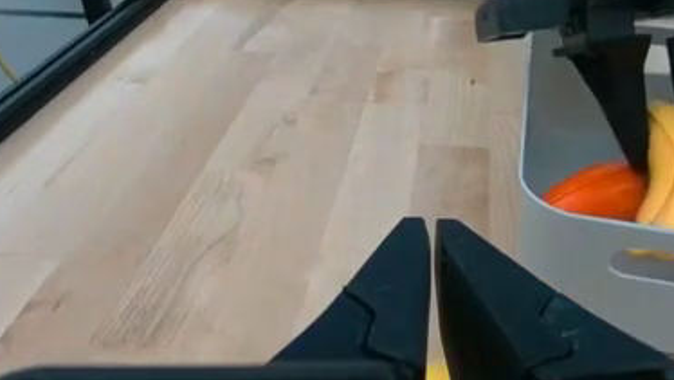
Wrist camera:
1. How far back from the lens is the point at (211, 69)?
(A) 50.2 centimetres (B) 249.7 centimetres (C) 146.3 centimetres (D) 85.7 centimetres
A
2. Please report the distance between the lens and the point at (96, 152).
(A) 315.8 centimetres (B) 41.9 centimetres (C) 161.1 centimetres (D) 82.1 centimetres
B
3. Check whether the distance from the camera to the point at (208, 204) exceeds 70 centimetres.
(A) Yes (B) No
B
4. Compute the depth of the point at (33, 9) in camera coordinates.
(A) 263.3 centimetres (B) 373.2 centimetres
A
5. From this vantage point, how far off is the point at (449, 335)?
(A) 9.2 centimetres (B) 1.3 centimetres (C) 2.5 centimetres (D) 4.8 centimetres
A
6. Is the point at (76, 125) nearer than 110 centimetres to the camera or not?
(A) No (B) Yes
B
